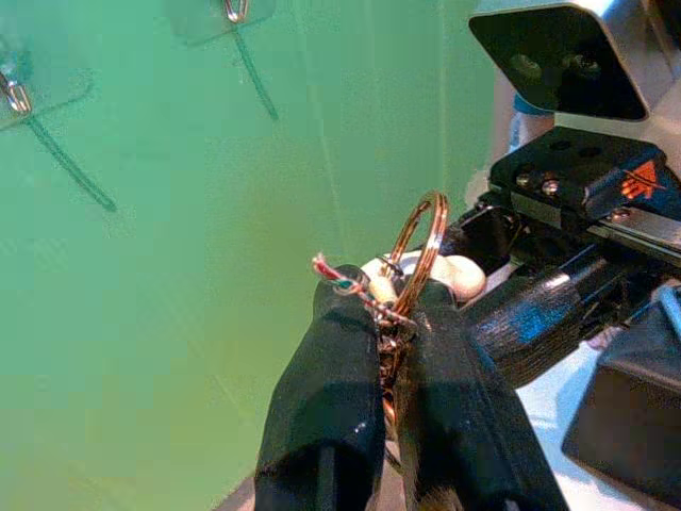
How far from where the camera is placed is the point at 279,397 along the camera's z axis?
0.07 m

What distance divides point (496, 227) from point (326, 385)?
0.10 m

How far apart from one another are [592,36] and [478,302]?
62mm

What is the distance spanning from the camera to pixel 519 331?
0.10m

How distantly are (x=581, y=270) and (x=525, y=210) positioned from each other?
2.6cm

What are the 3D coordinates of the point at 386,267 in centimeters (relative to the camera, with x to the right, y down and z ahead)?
(1.0, 0.3, 9.9)

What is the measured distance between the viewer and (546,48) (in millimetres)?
100

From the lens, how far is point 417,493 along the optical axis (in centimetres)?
6.8

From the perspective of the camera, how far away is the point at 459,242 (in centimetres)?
14.3

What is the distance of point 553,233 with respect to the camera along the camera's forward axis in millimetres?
126

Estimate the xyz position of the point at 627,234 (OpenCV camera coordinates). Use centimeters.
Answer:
(7.1, -0.5, 10.9)

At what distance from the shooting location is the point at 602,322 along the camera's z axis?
111 mm

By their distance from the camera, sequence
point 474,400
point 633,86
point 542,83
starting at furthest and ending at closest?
point 542,83 → point 633,86 → point 474,400

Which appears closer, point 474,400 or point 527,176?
point 474,400

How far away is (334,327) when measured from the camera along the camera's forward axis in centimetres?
7.7

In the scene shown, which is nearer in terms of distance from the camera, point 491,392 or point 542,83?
point 491,392

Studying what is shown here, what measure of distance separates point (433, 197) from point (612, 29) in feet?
0.16
